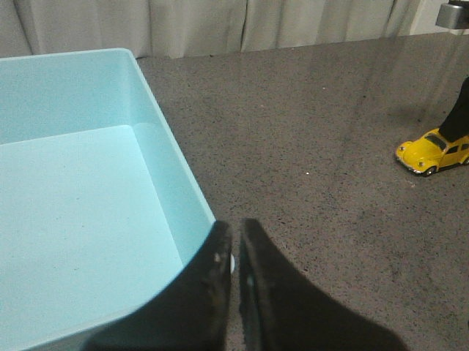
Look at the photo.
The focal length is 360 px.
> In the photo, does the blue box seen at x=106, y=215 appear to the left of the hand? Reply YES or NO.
YES
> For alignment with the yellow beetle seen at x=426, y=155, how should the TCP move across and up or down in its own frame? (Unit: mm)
235 millimeters right, 76 millimeters down
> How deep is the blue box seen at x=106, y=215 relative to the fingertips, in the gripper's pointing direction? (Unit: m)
0.219 meters
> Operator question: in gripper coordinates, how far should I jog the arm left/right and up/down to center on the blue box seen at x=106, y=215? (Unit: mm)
122 millimeters left, 103 millimeters down
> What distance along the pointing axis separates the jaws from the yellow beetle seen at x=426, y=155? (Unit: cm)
31.4 centimeters
